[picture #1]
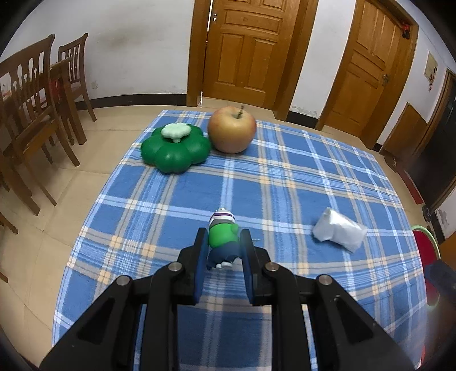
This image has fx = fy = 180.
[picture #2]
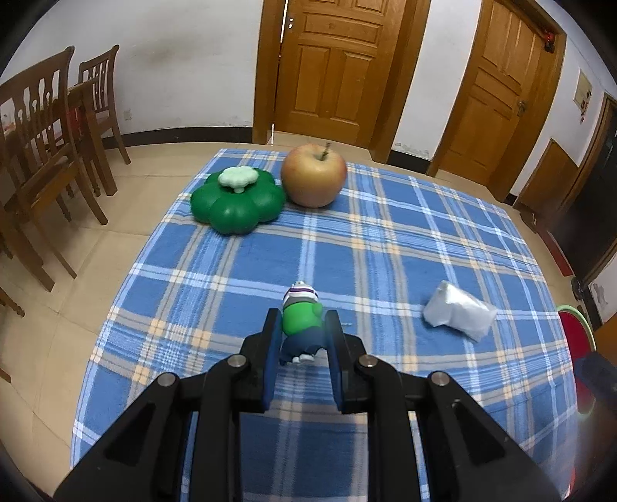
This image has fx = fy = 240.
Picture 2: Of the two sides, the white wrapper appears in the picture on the right.
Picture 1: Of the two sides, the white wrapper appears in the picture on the right.
